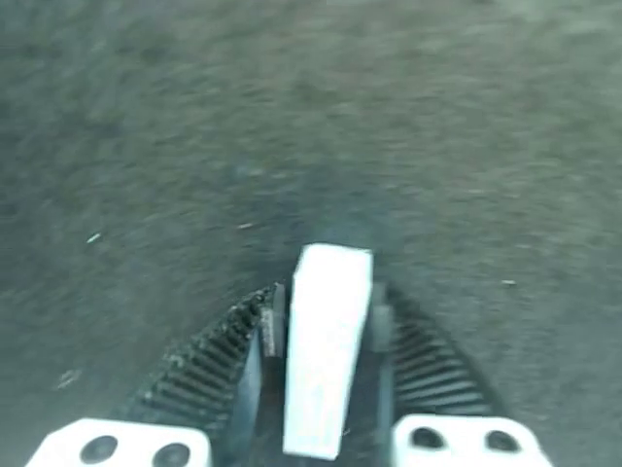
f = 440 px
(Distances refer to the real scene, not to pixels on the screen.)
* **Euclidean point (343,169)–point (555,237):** 60 millimetres
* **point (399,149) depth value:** 112 millimetres
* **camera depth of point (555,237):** 119 millimetres
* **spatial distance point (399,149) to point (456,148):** 14 millimetres
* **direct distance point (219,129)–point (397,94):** 46 millimetres
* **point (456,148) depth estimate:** 110 millimetres
